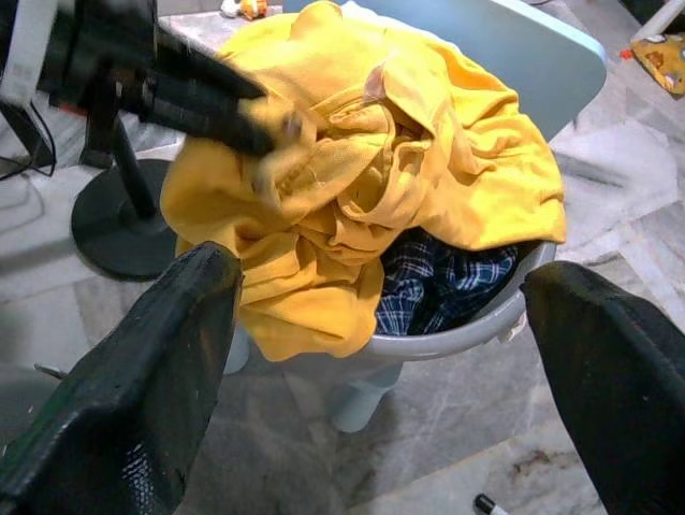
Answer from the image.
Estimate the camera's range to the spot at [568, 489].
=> 0.847 m
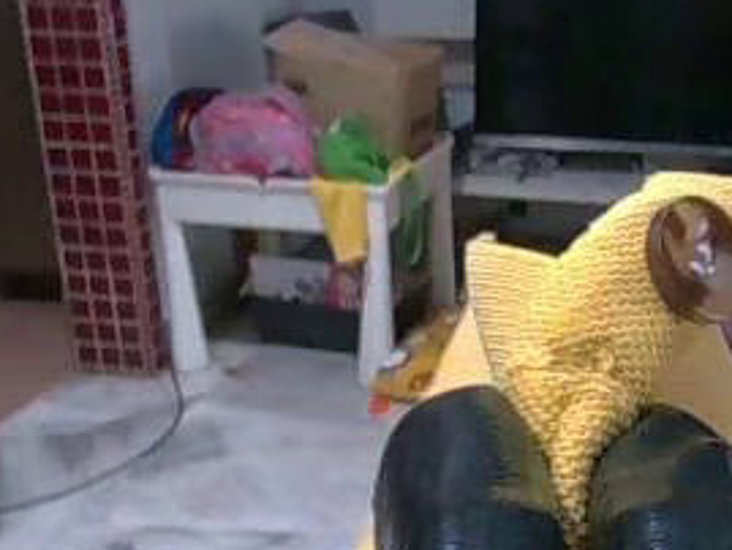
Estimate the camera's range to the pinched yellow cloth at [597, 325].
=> 0.091 m
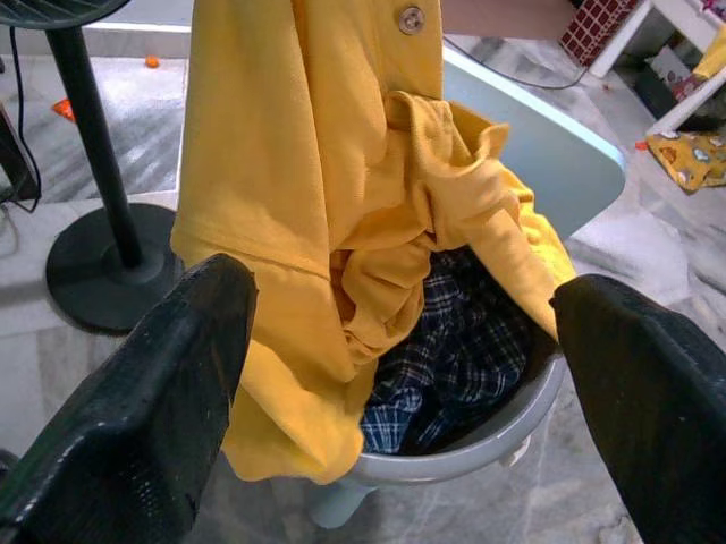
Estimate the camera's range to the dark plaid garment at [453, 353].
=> 0.373 m
